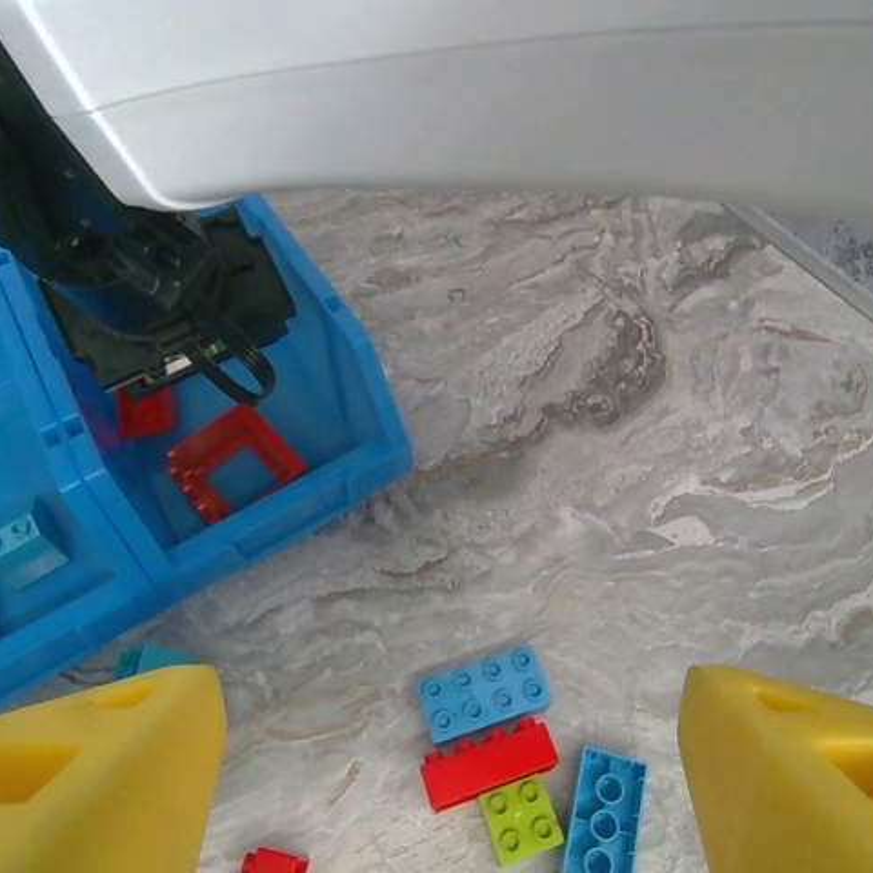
Determine the physical width of the light blue lego at (479,695). I need it in cm. Answer: Edge to edge, the light blue lego at (479,695) spans 3.2 centimeters.
Compute the depth of the yellow-green lego at (524,826) in camera coordinates. I need it in cm. Answer: From where the picture was taken, the yellow-green lego at (524,826) is about 33.0 centimeters away.
I'd like to know the distance between the yellow-green lego at (524,826) and the light blue lego at (479,695). I need it in cm. Answer: The distance from the yellow-green lego at (524,826) to the light blue lego at (479,695) is 6.2 centimeters.
